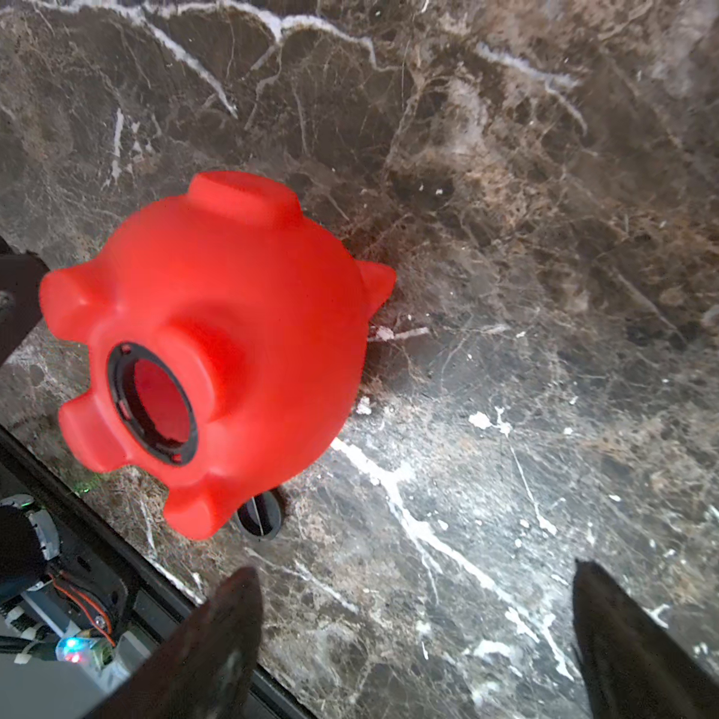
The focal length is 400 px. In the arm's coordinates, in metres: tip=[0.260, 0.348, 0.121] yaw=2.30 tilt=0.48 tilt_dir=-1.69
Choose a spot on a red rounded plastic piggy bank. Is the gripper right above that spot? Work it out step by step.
Red rounded plastic piggy bank: pixel (220, 305)
Going straight down, the gripper lands at: (492, 444)
Offset right in the picture ≈ -0.068 m
Offset up in the picture ≈ 0.062 m
Picture right, in the arm's axes = (cos(yaw), sin(yaw)) = (cos(2.30), sin(2.30)) = (-0.666, 0.746)
Picture up, in the arm's axes = (-sin(yaw), cos(yaw)) = (-0.746, -0.666)
Move = offset right × picture right + offset up × picture up = -0.068 × (-0.666, 0.746) + 0.062 × (-0.746, -0.666) = (-0.001, -0.092) m
Target = tip + move = (0.260, 0.348) + (-0.001, -0.092) = (0.259, 0.256) m
Length of the move = √((-0.001)² + (-0.092)²) = 0.092 m
Lined up (within 0.02 m)? 0.092 ≥ 0.02, so no
